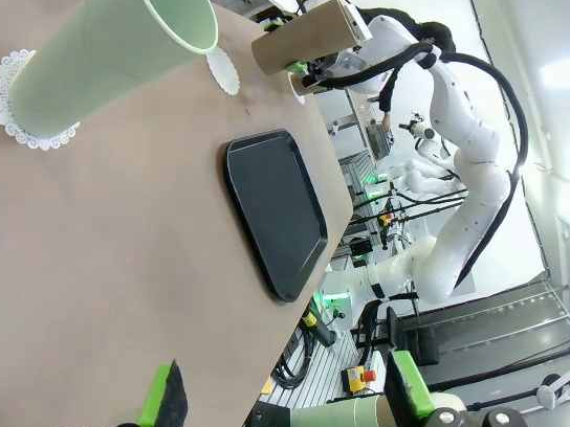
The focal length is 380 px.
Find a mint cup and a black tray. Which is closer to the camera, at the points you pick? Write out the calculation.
Mint cup: at (133, 30), depth ≈ 17.2 cm
Black tray: at (268, 184), depth ≈ 69.6 cm
Compare the depths: 17.2 < 69.6
Closer to the camera: mint cup
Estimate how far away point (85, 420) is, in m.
0.224
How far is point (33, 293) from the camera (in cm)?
22.0
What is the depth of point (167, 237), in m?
0.382
